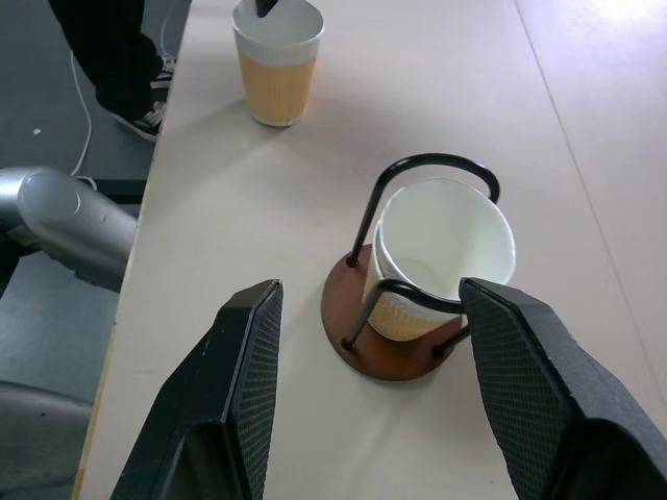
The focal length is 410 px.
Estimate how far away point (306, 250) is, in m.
0.323
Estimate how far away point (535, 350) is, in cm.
6.9
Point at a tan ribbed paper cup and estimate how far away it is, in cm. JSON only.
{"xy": [272, 104], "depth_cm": 35.6}
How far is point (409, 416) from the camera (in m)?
0.275
